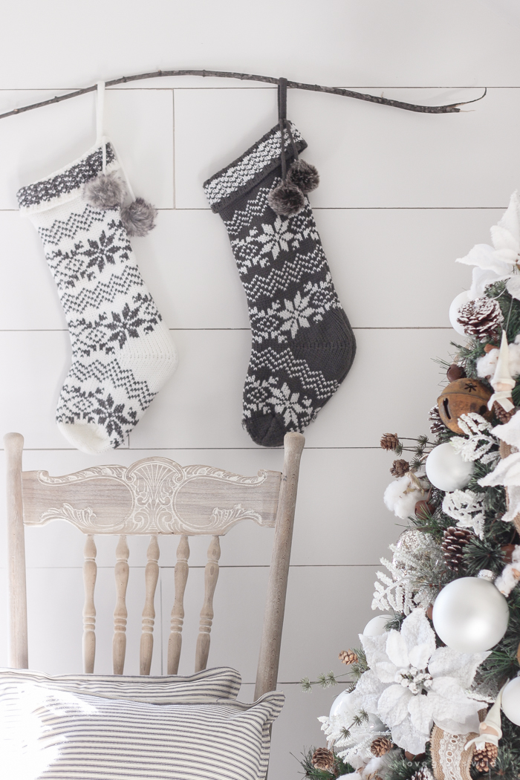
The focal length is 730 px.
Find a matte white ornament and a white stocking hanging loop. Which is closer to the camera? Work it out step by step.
Matte white ornament: pixel (470, 614), depth ≈ 87.7 cm
White stocking hanging loop: pixel (100, 122), depth ≈ 143.4 cm
Depths: 87.7 < 143.4
Answer: matte white ornament
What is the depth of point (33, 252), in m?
1.479
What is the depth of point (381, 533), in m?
1.511
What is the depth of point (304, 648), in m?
1.511
